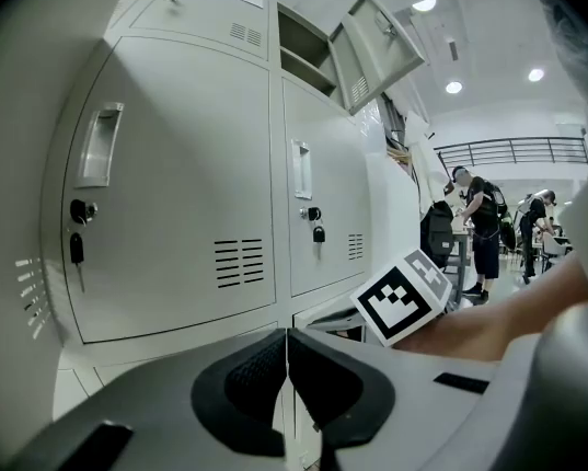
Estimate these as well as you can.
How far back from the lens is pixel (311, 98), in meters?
0.315

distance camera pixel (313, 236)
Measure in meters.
0.271

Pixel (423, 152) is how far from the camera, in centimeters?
93.3

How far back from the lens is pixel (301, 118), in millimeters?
291

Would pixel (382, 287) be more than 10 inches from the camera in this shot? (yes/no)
No.

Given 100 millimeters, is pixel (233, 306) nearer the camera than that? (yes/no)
No.

